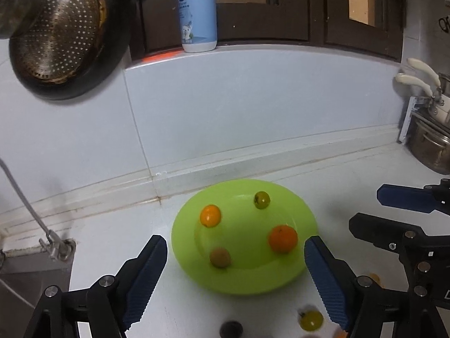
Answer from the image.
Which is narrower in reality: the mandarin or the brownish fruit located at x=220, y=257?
The brownish fruit.
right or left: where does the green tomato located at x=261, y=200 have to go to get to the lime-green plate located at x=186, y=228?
Left.
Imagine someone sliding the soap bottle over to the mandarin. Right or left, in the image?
Right.
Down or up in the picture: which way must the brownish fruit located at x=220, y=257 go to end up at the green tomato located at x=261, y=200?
Up.
